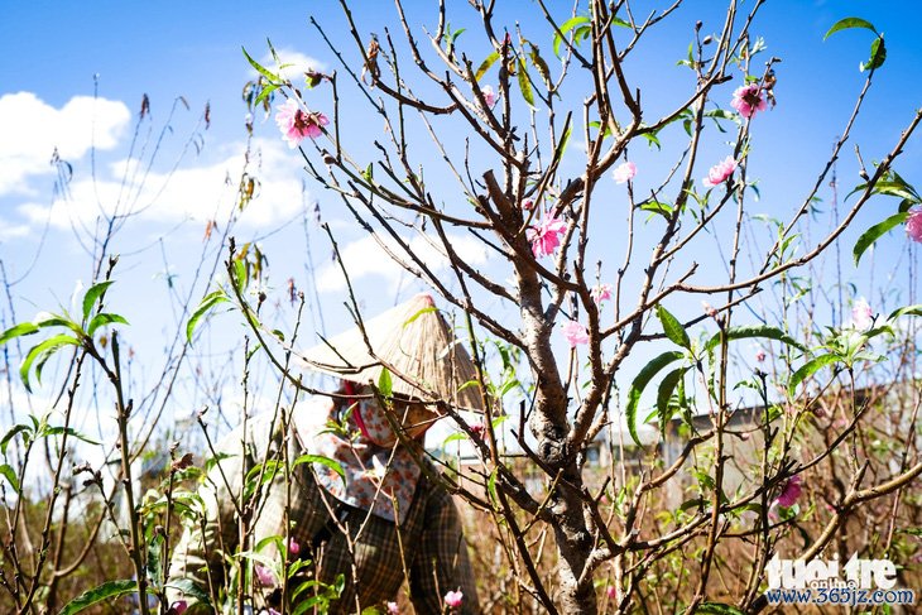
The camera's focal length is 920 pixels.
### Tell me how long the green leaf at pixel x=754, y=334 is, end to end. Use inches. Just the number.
4.6

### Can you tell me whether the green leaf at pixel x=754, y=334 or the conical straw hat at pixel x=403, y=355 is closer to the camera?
green leaf

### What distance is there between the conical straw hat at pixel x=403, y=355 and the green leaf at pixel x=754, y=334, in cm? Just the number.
94.0

